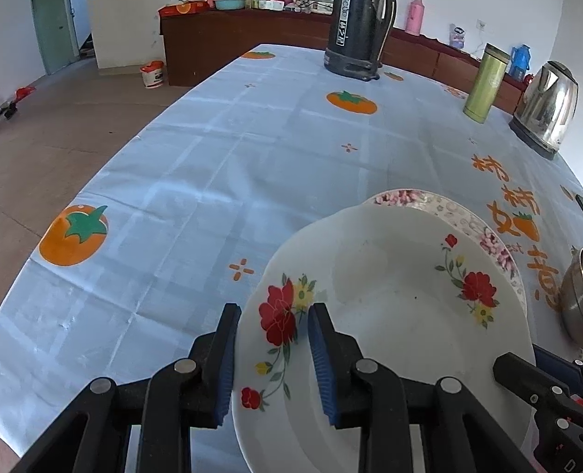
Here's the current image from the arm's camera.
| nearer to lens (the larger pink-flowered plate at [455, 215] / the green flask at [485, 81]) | The larger pink-flowered plate. |
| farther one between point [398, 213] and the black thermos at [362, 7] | The black thermos at [362, 7]. |
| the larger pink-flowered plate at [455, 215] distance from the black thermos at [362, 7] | 468 mm. |
